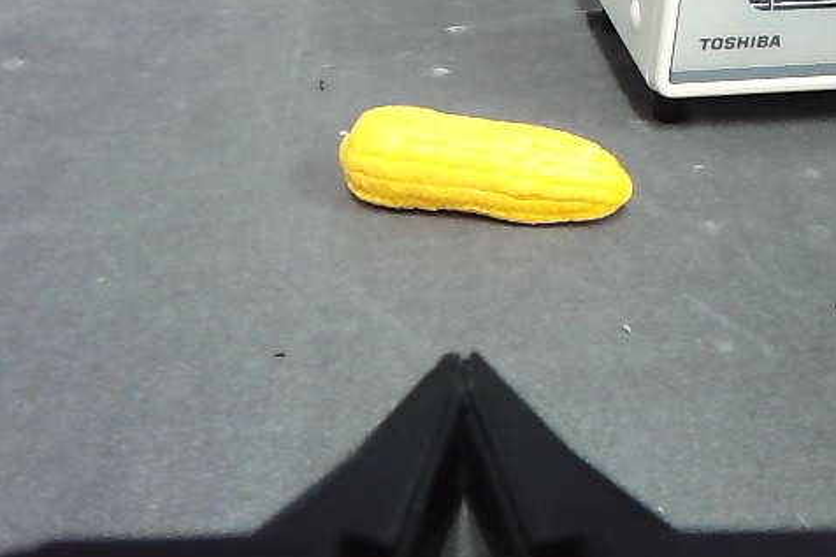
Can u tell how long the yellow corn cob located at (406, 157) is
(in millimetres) 134 mm
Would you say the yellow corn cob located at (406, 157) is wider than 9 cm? no
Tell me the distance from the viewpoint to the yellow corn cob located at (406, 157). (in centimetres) 36 cm
